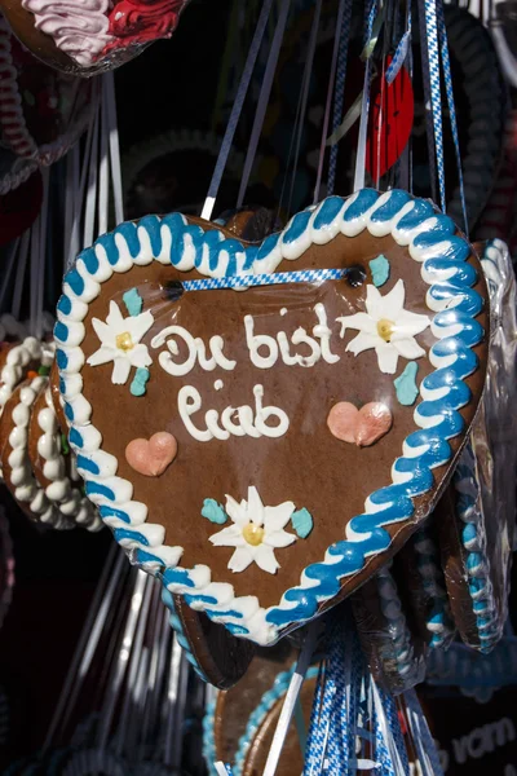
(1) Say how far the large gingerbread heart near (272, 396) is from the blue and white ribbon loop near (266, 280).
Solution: Approx. 5 centimeters
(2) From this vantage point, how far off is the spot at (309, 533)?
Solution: Approx. 65 centimeters
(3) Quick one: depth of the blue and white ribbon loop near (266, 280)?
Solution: Approx. 66 centimeters
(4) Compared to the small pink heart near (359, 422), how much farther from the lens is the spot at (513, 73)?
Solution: Approx. 34 centimeters
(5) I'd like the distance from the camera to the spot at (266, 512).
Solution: Approx. 66 centimeters
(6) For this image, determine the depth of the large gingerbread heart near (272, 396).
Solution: Approx. 66 centimeters
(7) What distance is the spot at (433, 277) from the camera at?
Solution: Approx. 62 centimeters
